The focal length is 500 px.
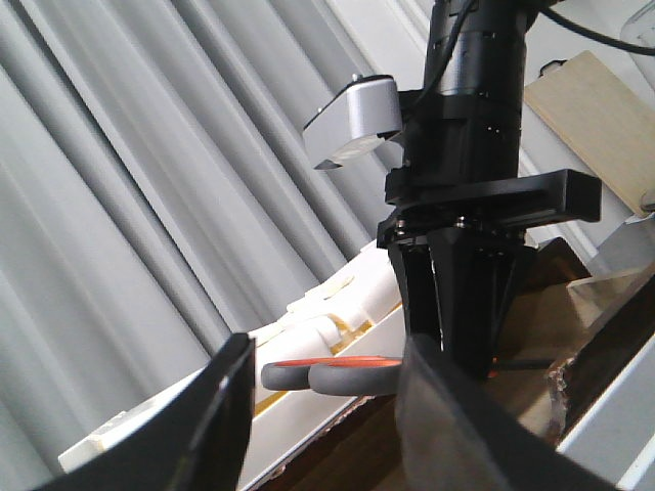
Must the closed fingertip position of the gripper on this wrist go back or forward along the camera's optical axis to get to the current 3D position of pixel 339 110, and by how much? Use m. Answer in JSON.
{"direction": "forward", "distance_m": 0.121}

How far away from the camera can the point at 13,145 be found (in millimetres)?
792

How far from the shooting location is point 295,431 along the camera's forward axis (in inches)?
11.34

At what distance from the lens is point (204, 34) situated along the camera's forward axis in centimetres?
98.7

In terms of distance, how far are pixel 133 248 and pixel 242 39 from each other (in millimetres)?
484

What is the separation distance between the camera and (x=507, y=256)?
0.250m

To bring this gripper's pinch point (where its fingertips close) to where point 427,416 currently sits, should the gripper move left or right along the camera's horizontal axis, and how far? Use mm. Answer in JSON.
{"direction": "right", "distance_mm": 18}

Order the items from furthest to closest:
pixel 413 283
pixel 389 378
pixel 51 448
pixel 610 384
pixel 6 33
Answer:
1. pixel 6 33
2. pixel 51 448
3. pixel 413 283
4. pixel 610 384
5. pixel 389 378

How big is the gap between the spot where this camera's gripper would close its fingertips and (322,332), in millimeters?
201

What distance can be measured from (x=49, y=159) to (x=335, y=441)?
2.293 ft

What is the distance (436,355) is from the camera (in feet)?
0.325

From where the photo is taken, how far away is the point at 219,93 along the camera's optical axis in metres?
0.932

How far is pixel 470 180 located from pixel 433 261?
1.70 inches

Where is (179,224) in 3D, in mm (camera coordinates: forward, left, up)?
(821, 241, 1)

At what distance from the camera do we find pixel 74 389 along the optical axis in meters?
0.690

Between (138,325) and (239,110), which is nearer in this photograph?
(138,325)

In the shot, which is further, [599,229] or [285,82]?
[599,229]

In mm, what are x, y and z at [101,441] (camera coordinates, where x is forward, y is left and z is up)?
(264, 117, -112)

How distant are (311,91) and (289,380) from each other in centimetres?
87.9

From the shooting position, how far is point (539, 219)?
0.227 m

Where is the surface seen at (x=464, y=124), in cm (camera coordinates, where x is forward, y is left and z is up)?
(24.9, -6.7, 5.0)

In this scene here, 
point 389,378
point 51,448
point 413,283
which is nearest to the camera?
point 389,378

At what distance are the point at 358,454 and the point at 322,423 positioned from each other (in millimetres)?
26

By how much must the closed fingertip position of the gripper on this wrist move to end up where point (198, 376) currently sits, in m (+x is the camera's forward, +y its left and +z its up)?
(-0.027, 0.022, 0.006)

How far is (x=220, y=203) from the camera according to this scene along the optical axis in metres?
0.874

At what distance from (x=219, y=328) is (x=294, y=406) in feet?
1.707

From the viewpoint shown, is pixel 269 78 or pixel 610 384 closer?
pixel 610 384
